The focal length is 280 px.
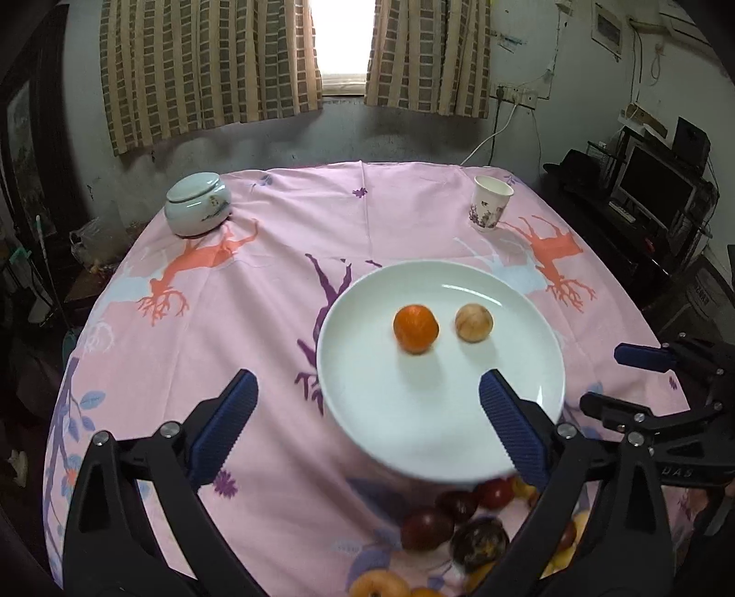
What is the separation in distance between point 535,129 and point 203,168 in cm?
148.2

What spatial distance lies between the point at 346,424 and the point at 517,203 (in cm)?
55.4

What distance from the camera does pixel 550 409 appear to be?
0.21 meters

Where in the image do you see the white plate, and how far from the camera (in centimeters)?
[381,413], 23.8 centimeters

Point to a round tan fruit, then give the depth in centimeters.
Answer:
(474,322), 27.9 centimeters

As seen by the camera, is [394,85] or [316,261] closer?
[316,261]

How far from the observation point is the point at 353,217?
18.51 inches

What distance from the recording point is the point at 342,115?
925mm

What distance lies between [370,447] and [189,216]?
17.72 inches

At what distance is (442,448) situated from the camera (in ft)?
0.70

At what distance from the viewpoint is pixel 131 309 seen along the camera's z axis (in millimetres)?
307

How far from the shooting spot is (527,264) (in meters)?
0.39

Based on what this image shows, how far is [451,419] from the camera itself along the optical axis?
0.770 ft

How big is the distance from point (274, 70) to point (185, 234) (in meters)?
0.69

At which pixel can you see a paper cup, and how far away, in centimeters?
(489, 203), 41.6 centimeters

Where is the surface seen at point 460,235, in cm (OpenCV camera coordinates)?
(15.4, -9.2, 44.3)

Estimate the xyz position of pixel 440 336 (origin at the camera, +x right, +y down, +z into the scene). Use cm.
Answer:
(8.0, 4.9, 30.0)

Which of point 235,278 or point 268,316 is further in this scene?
point 235,278

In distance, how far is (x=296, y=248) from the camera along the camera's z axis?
0.40m

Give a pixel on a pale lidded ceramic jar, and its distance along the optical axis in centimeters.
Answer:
[198, 203], 40.4 centimeters

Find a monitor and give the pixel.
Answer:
(657, 193)

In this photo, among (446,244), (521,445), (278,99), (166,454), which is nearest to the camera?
(166,454)
